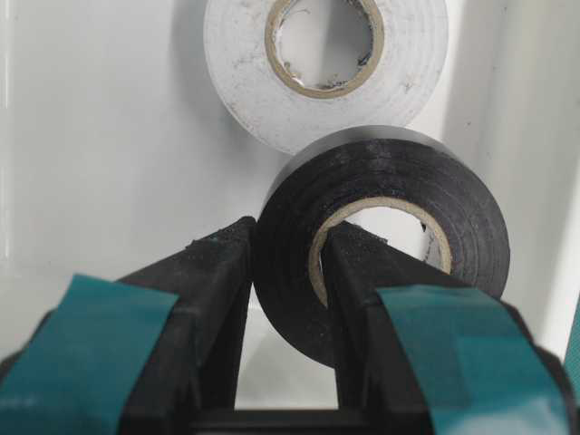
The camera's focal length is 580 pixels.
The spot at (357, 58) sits 7.5 in from the camera.
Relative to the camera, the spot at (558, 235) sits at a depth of 6.7 in.
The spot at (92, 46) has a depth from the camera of 8.1 in.
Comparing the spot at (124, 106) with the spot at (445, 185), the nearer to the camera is the spot at (445, 185).
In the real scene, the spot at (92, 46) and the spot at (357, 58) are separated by 3.7 in, point to point.
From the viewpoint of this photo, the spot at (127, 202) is 8.5 in away.
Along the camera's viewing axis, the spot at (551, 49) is 7.0 in out.
